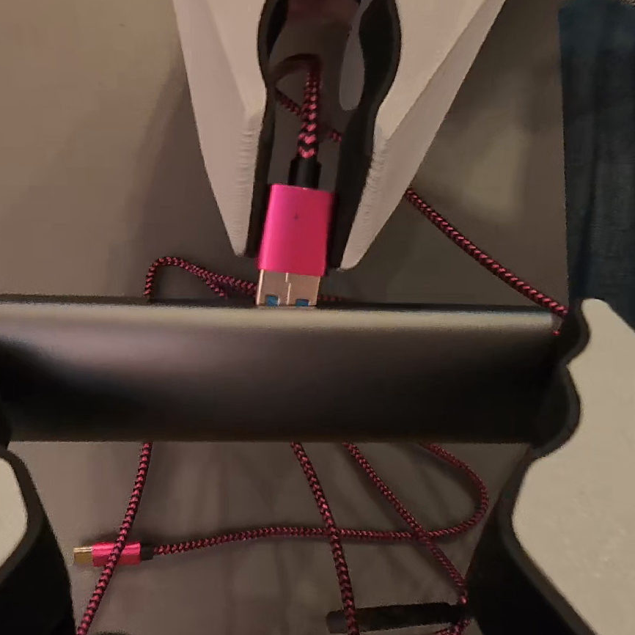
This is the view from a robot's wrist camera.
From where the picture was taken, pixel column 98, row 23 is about 9.2 in away.
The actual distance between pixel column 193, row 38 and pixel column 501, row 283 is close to 8.0 in.
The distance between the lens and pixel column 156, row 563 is 8.8 in.
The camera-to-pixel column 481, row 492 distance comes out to 10.3 in.
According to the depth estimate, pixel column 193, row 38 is 4.2 in from the camera.
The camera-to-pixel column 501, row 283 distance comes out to 10.9 in.
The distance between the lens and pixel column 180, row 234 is 9.3 in.
